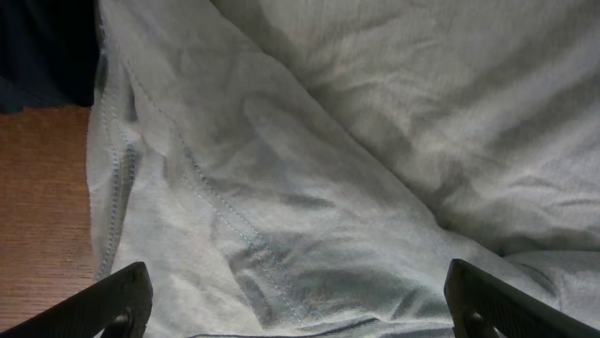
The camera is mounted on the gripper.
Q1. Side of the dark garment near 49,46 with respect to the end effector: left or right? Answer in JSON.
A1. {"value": "left"}

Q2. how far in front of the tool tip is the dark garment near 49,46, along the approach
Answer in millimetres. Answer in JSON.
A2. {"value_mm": 37}

